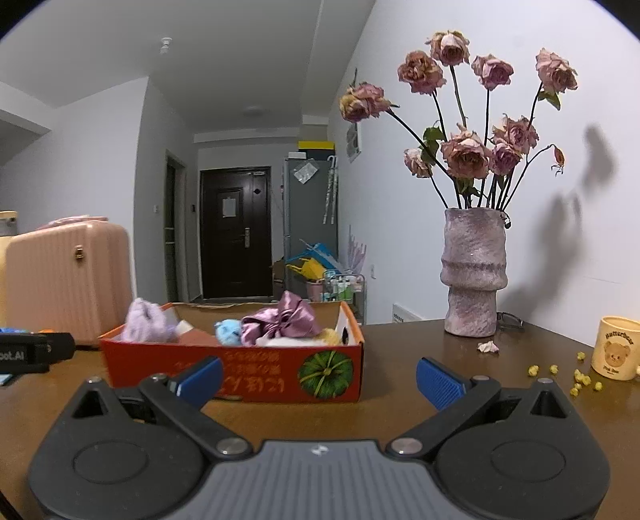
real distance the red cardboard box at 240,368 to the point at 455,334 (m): 0.414
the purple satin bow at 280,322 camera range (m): 0.384
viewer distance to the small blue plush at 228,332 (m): 0.404
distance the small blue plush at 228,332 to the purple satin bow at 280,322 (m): 0.082
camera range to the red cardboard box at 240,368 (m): 0.304
